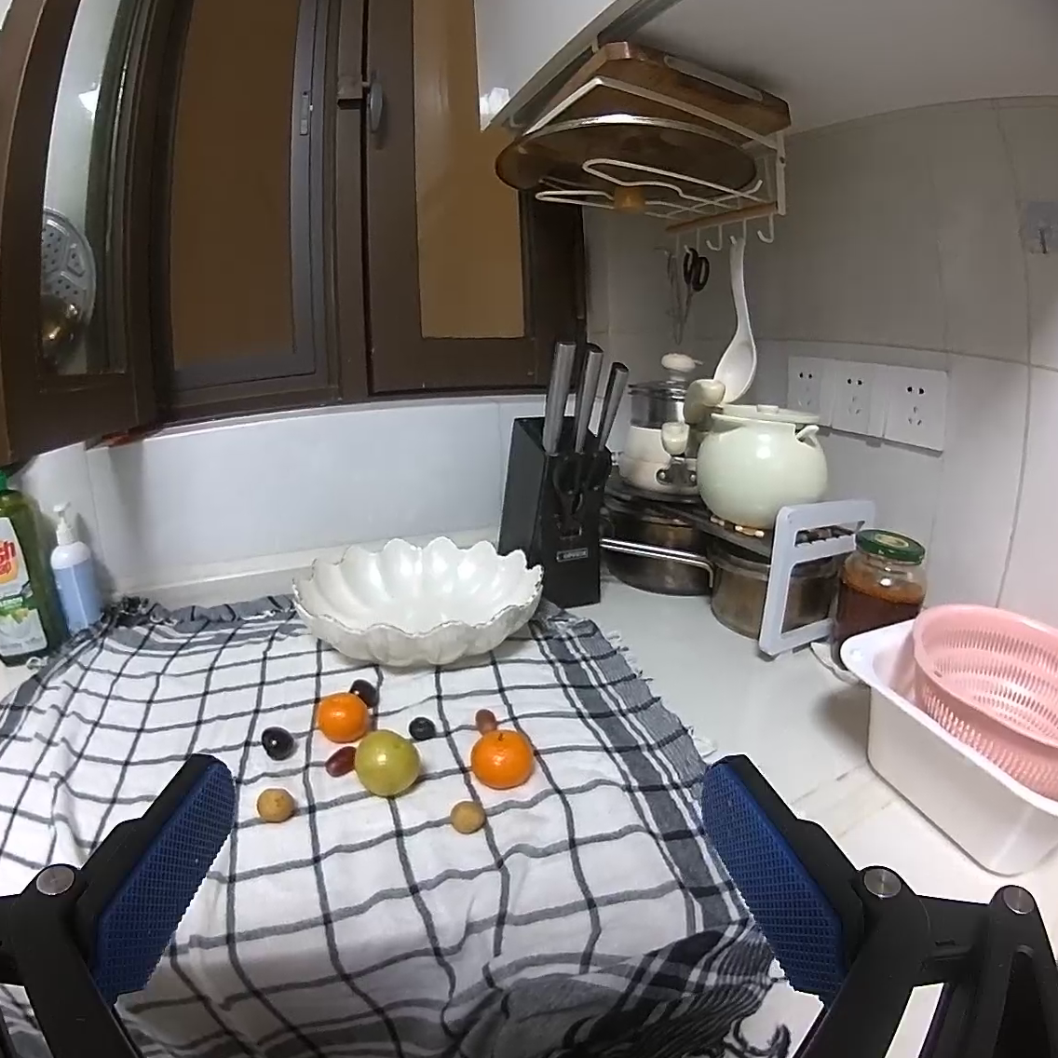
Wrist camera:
To look directly at the black-and-white checked cloth at column 368, row 897, should a person sharing the camera's viewpoint turn left or right?
left
First claim: the black knife block at column 559, row 510 is not nearer the camera than the dark plum. Second claim: the dark plum is not nearer the camera than the black knife block at column 559, row 510. Which is mistaken, the second claim or the first claim?
the second claim
Sorting by position in the frame with the lowest in the image listed first, which of the yellow-green round fruit at column 386, row 762 or the green dish soap bottle at column 5, row 580 comes first?
the yellow-green round fruit
Starting a slow downward pan at the top of the picture, which would a viewer see before the other: the black knife block at column 559, row 510 or the reddish grape at column 340, row 762?
the black knife block
Scanning the photo from its left edge to its right, does the centre come after or before the black-and-white checked cloth at column 368, row 897?
after
